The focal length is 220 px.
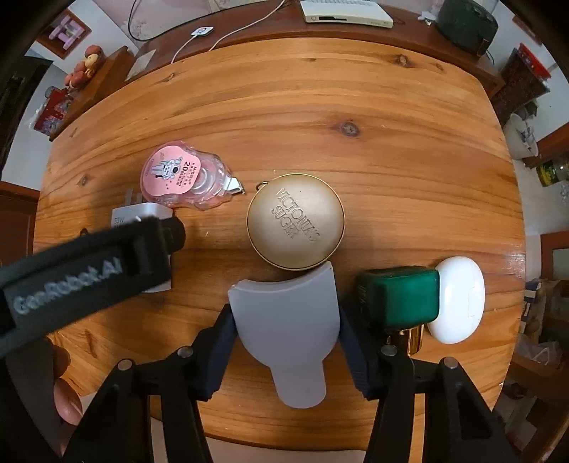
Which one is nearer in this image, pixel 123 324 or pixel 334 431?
pixel 334 431

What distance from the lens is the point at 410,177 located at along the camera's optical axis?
0.398 feet

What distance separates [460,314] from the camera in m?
0.09

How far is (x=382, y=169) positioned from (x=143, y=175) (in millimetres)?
160

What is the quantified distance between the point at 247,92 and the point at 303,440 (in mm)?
268

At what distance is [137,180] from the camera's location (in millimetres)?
143

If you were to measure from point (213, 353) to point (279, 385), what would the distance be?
1.90 inches

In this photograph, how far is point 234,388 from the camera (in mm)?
127

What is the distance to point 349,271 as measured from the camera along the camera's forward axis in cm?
12.3

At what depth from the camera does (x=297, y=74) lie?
132 millimetres

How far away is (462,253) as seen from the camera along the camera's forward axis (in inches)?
4.53

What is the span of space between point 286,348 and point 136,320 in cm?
12.5

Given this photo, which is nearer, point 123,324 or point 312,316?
point 312,316

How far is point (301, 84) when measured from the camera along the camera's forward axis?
5.17 inches

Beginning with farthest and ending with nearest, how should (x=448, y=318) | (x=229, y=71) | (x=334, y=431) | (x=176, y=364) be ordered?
(x=229, y=71), (x=334, y=431), (x=448, y=318), (x=176, y=364)

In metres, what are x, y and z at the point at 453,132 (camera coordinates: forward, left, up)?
(0.117, -0.132, 0.095)

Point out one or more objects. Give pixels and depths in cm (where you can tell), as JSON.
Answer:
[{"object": "darker wooden shelf", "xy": [355, 36]}, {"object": "charger", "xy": [142, 213], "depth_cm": 11.0}, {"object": "white oval case", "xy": [456, 299], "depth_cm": 9.4}, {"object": "green box", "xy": [398, 297], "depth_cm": 8.4}, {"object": "pink tape", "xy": [177, 177], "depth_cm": 11.9}, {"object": "gold case", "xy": [294, 221], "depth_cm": 11.0}]

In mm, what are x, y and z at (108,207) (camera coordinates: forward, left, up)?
(145, 160, 39)
